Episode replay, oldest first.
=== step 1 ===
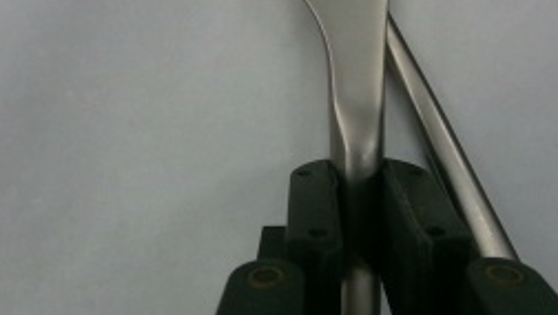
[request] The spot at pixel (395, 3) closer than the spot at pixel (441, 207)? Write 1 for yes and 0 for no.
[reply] 0
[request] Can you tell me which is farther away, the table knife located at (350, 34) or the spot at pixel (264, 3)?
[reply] spot at pixel (264, 3)
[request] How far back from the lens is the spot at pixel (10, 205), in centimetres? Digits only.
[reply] 11.5
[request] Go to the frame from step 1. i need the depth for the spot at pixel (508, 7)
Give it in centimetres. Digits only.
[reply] 10.6
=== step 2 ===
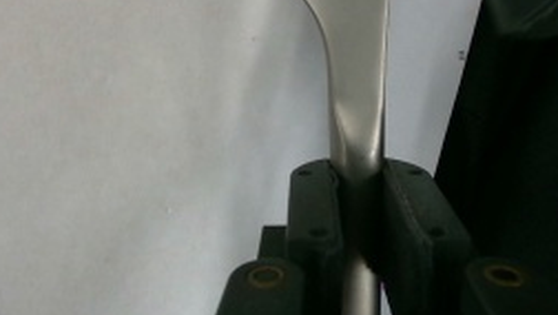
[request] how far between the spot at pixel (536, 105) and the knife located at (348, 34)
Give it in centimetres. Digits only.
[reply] 12.7
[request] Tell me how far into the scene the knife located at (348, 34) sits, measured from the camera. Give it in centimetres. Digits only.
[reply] 8.4
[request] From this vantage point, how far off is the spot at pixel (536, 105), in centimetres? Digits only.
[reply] 17.6
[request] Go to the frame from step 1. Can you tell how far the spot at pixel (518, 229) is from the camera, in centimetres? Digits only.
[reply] 10.8
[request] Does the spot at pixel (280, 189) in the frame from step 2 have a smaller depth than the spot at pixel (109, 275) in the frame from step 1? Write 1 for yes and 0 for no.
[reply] 0
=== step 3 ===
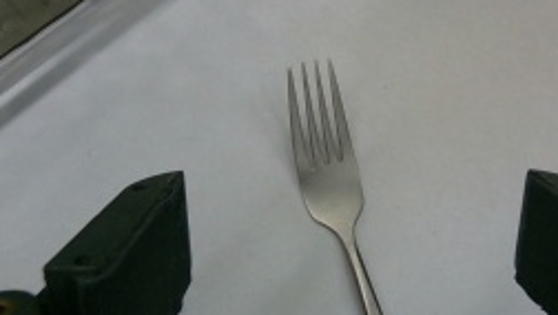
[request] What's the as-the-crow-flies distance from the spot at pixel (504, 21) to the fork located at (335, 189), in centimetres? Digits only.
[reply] 12.1
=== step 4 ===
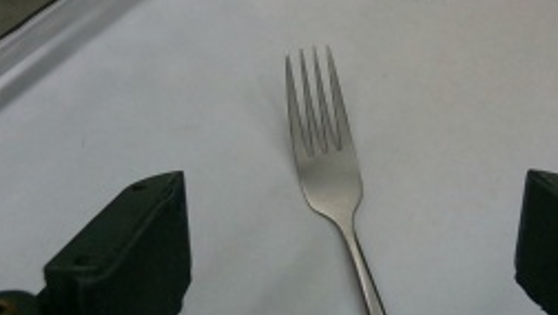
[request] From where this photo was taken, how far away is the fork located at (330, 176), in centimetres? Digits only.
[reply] 18.4
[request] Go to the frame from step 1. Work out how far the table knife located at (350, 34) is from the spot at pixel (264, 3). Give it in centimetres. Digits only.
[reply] 3.0
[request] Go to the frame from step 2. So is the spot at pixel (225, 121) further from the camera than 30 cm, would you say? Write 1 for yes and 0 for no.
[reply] 0
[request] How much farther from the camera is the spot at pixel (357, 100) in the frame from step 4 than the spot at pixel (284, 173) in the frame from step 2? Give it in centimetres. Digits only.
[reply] 5.5
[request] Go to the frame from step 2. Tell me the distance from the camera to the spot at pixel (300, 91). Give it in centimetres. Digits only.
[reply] 14.4
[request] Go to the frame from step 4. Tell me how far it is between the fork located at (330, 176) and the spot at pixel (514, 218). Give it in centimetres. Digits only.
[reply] 7.5
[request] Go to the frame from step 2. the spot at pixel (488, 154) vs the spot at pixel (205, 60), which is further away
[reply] spot at pixel (488, 154)
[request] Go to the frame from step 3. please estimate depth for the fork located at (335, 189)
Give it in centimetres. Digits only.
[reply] 18.6
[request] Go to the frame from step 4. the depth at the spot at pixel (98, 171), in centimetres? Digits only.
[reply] 18.2
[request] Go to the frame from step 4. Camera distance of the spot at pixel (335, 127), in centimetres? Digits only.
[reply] 19.2
